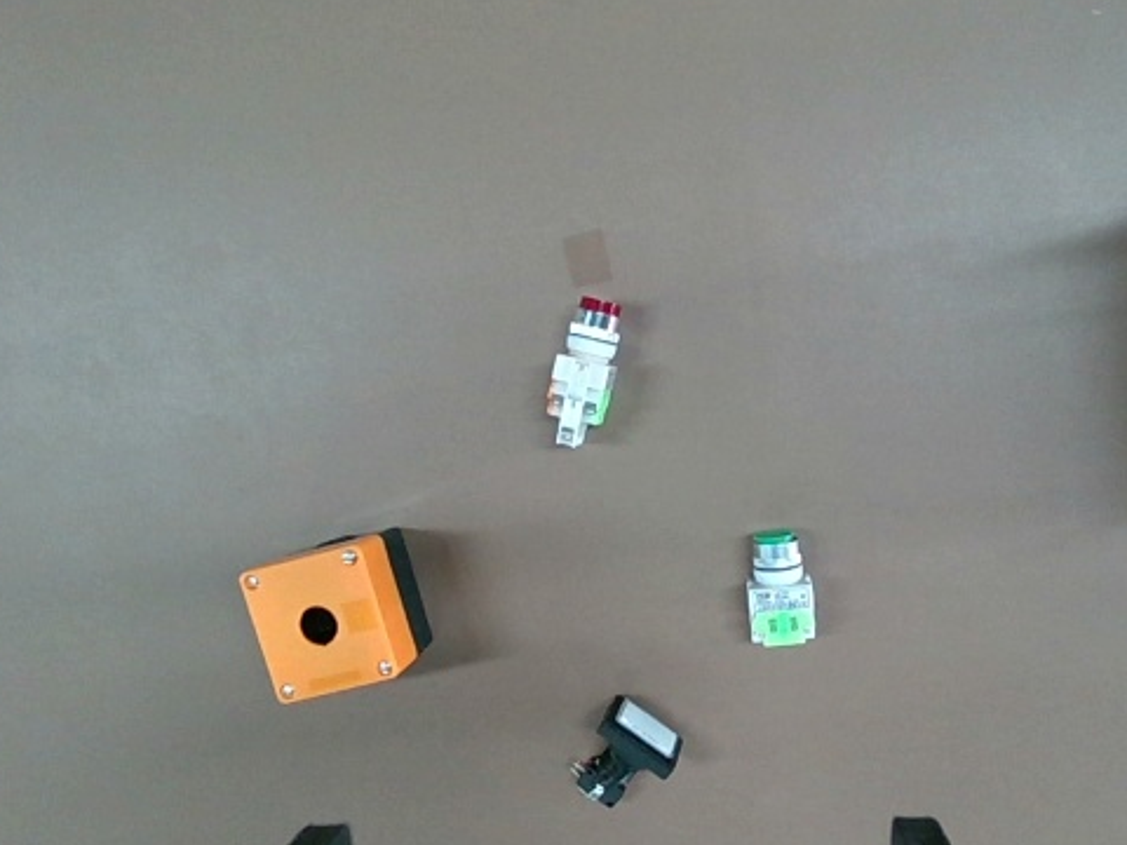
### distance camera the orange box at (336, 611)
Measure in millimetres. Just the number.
490

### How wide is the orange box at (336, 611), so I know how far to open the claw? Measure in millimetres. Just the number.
91

